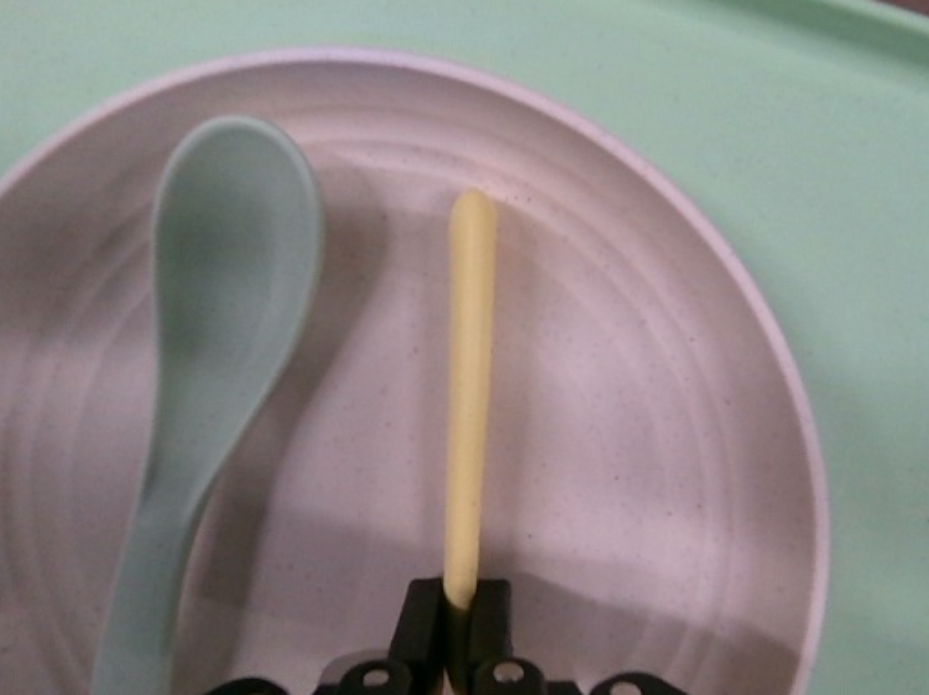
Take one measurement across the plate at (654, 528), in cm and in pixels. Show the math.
Real size ≈ 13.2 cm
Opposite edges: (332, 49), (376, 646)
Size in the image = √((376 − 332)² + (646 − 49)²) = 599 px
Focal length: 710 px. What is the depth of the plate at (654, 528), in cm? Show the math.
Distance from the camera = focal length × real size ÷ size in the image = 710 × 13.2 ÷ 599 = 15.6 cm
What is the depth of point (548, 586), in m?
0.164
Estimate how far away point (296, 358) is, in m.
0.163
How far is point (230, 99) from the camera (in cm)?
13.6
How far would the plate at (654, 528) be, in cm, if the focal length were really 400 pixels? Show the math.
Distance from the camera = focal length × real size ÷ size in the image = 400 × 13.2 ÷ 599 = 8.8 cm
